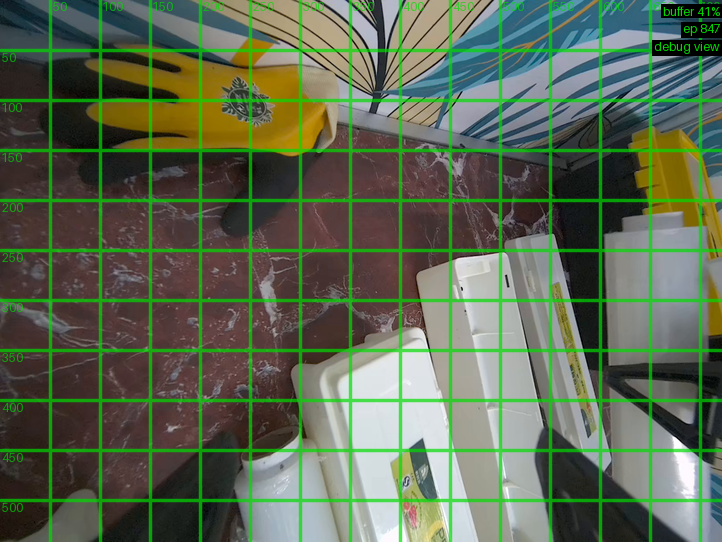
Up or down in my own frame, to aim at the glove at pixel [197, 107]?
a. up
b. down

a

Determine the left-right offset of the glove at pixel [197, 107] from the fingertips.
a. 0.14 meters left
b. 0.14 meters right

a

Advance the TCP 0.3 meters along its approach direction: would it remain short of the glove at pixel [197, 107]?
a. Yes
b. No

b

